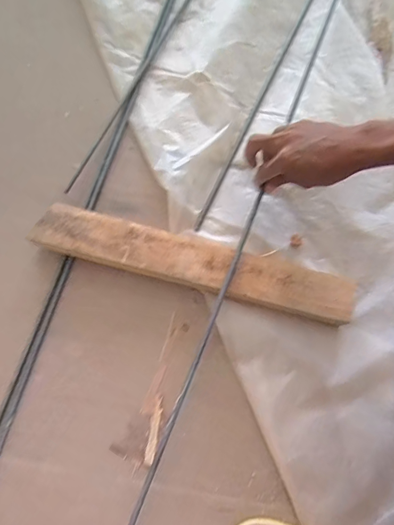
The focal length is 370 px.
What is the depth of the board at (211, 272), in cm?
46.8
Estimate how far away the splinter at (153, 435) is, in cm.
45.5
